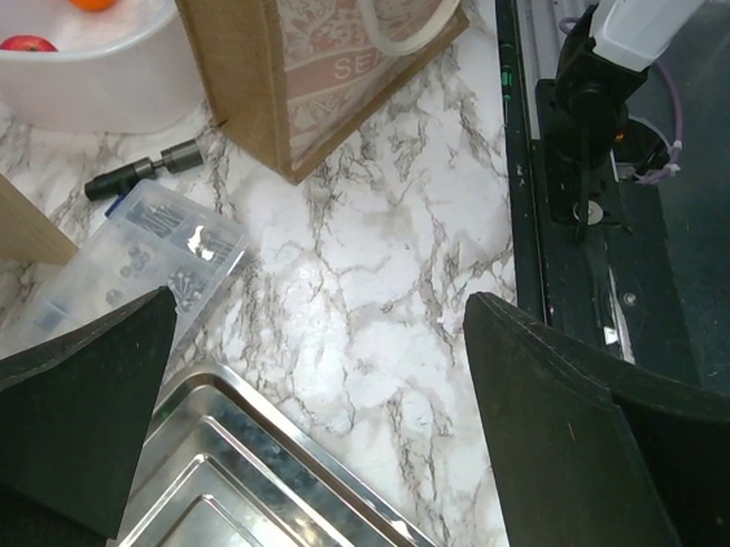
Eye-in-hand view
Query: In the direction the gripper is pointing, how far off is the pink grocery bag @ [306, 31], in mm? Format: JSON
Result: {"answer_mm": 325}
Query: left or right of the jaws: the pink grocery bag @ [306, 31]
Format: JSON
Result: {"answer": "left"}
